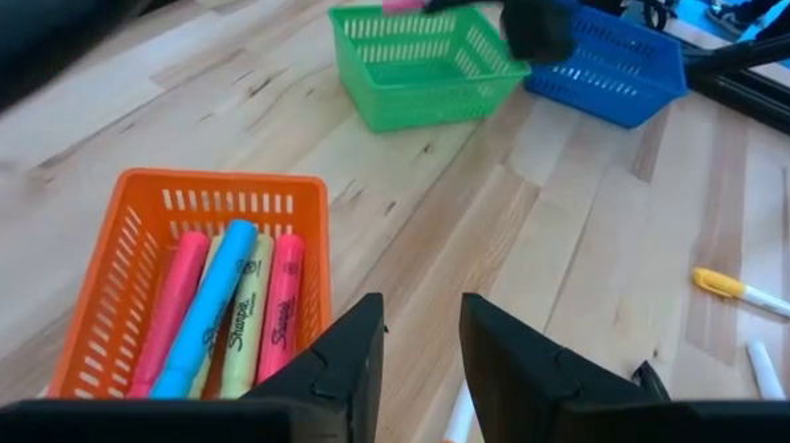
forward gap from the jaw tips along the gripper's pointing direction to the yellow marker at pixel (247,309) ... 11.7 cm.
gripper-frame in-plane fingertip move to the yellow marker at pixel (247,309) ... Left by 8.8 cm / down by 6.4 cm.
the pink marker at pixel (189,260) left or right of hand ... Left.
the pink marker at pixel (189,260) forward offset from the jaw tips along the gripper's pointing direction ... 13.6 cm.
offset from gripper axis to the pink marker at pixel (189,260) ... Left by 12.6 cm / down by 4.2 cm.
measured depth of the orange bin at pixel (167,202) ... 25.1 cm.
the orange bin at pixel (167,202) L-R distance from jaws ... Left by 13.8 cm.
